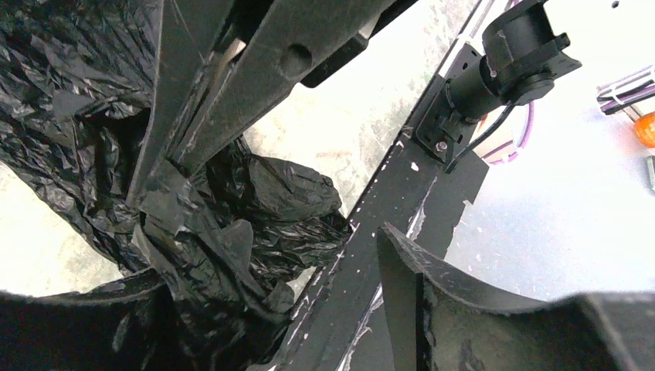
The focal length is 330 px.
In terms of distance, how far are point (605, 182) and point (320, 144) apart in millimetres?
495

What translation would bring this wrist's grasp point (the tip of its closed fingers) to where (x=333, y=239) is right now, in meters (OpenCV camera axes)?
(0.012, 0.028, 0.143)

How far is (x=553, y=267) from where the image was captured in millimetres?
435

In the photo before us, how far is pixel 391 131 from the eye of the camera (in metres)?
0.394

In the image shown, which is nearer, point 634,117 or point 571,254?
point 571,254

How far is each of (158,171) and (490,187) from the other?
16.40 inches

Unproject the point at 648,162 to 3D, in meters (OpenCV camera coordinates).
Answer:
(0.591, -0.046, 0.605)

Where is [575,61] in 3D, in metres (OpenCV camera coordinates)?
(0.237, -0.120, 0.314)

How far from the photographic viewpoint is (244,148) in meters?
0.291

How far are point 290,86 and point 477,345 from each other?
0.239 feet

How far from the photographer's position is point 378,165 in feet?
1.242

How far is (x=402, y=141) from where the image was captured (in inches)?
15.54

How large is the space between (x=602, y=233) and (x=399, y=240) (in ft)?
1.807

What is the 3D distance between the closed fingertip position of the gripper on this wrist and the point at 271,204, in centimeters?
11.5

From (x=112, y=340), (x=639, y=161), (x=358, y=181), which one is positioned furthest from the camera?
(x=639, y=161)

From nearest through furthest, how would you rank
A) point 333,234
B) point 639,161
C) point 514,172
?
point 333,234
point 514,172
point 639,161

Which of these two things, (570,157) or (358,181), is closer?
(358,181)

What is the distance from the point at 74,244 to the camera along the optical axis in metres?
0.248

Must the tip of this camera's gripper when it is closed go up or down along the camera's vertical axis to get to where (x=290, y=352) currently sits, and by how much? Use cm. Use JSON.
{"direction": "down", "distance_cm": 12.4}

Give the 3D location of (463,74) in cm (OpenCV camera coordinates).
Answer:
(16.7, -13.8, 40.4)

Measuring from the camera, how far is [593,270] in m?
0.466

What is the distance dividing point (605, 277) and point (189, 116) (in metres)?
0.598

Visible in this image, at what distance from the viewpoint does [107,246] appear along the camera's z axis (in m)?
0.240

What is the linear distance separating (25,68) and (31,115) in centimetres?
3.6

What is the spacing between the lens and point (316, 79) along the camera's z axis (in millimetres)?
145

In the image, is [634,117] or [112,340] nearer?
[112,340]

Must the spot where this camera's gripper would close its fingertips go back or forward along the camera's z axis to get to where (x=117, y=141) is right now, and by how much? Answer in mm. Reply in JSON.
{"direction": "forward", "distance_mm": 29}
